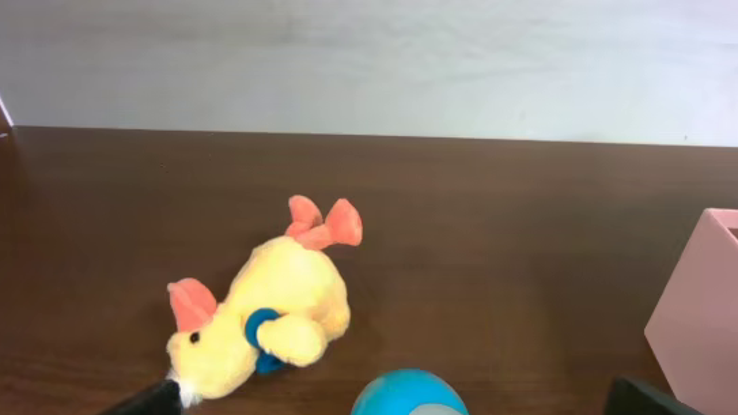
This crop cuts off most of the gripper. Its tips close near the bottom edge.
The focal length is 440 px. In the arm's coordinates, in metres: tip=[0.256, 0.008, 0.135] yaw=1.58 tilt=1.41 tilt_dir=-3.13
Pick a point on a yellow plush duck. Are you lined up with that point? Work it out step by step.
Yellow plush duck: pixel (282, 314)
Spot straight below the gripper: below the image
Gap right in the image ≈ -0.068 m
Gap up in the image ≈ 0.130 m
Image right, in the arm's axes = (cos(yaw), sin(yaw)) = (cos(1.58), sin(1.58)) = (-0.009, 1.000)
Image up, in the arm's axes = (-sin(yaw), cos(yaw)) = (-1.000, -0.009)
Move = gap right * image right + gap up * image up = -0.068 * (-0.009, 1.000) + 0.130 * (-1.000, -0.009) = (-0.129, -0.069) m
Target = tip + move = (0.256, 0.008) + (-0.129, -0.069) = (0.127, -0.061) m
Distance to move = sqrt((-0.129)^2 + (-0.069)^2) = 0.146 m
Lined up (within 0.02 m)? 0.146 >= 0.02, so no
